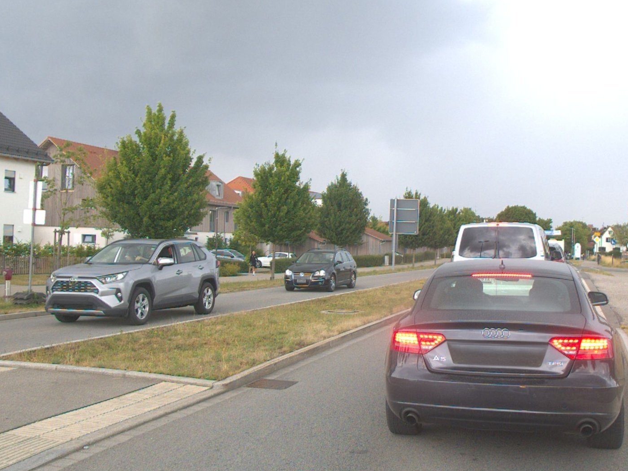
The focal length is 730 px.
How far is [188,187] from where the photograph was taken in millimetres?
28459

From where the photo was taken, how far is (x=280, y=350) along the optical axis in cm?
1008

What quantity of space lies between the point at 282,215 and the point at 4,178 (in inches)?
620

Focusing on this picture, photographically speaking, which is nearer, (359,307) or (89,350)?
(89,350)

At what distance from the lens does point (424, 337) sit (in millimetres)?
5204

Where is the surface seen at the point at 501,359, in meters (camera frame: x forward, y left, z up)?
(4.92, -1.28, -0.80)

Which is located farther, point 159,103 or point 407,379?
point 159,103

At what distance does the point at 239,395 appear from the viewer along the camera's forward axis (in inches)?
303

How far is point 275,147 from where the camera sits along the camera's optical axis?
40.6 m

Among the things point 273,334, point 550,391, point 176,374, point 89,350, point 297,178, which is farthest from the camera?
point 297,178

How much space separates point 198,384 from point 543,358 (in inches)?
167

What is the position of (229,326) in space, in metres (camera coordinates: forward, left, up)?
(12.96, 1.50, -1.55)

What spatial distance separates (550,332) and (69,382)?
5.36m

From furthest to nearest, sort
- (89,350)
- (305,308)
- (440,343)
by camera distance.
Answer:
1. (305,308)
2. (89,350)
3. (440,343)

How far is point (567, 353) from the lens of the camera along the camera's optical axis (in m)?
4.82

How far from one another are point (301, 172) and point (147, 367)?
32587 millimetres

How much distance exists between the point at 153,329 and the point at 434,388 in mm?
8179

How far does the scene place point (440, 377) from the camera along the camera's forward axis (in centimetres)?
503

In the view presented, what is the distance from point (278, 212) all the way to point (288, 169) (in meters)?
2.52

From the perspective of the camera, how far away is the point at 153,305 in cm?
1462

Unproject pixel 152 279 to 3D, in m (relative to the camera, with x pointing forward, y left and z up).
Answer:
(14.36, 3.17, -0.83)

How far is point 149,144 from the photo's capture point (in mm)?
28256

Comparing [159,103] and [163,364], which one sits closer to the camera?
[163,364]
